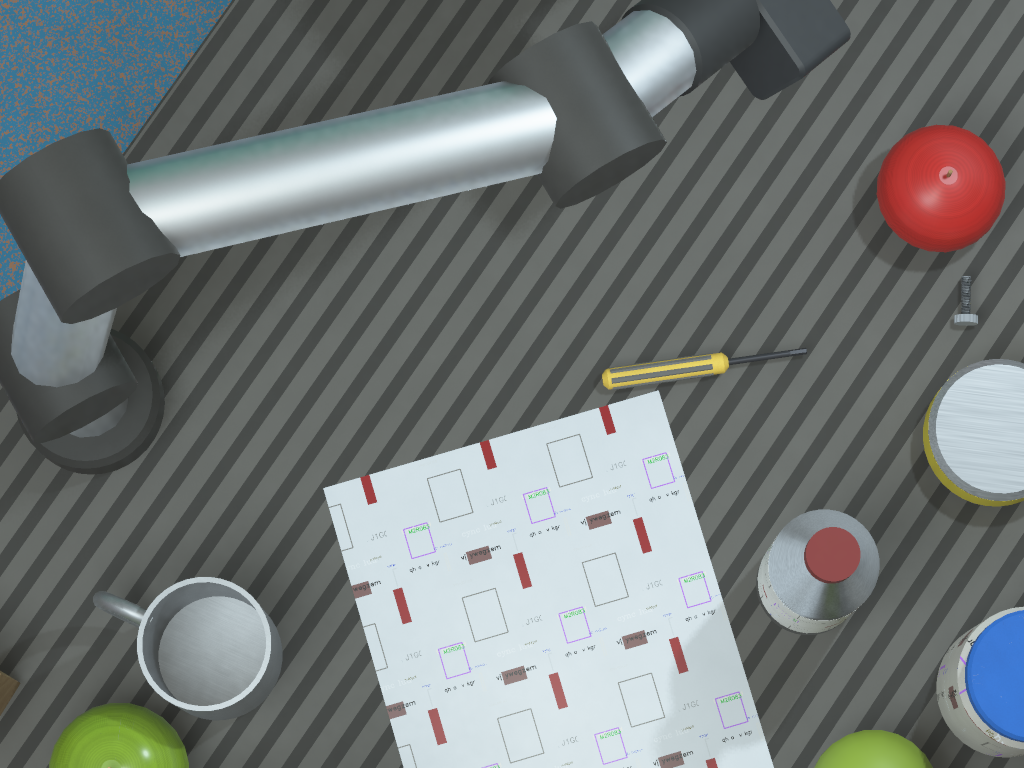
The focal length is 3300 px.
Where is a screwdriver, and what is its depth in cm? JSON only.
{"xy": [681, 368], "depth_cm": 197.9}
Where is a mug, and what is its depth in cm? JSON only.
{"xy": [204, 646], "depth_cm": 196.3}
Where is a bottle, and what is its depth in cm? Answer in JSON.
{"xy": [817, 572], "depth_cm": 180.8}
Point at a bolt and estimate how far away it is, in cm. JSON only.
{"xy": [966, 305], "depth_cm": 198.9}
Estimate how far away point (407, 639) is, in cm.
196.7
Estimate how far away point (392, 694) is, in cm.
196.2
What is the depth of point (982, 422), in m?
1.952
